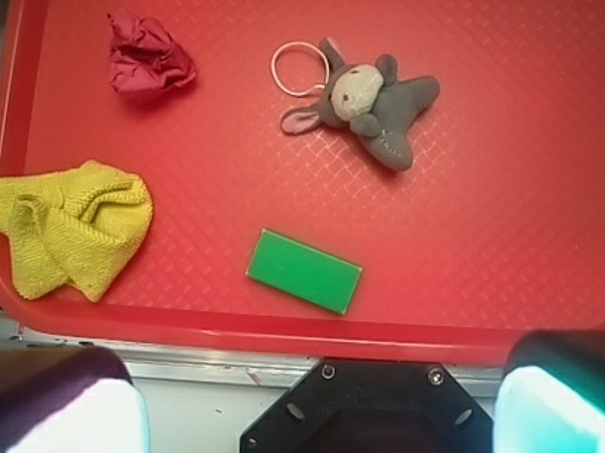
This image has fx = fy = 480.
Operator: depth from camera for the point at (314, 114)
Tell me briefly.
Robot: Around 288mm.
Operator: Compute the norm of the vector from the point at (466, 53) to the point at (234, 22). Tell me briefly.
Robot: It's about 149mm.
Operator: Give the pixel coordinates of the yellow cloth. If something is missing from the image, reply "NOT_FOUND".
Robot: (66, 224)
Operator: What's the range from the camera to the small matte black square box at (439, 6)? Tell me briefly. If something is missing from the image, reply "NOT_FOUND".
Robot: NOT_FOUND
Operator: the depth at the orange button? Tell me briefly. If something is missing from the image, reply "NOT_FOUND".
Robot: NOT_FOUND
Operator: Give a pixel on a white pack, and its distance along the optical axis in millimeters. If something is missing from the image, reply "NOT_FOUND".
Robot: NOT_FOUND
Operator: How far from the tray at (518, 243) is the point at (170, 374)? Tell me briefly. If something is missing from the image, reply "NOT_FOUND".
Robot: They're about 224mm apart.
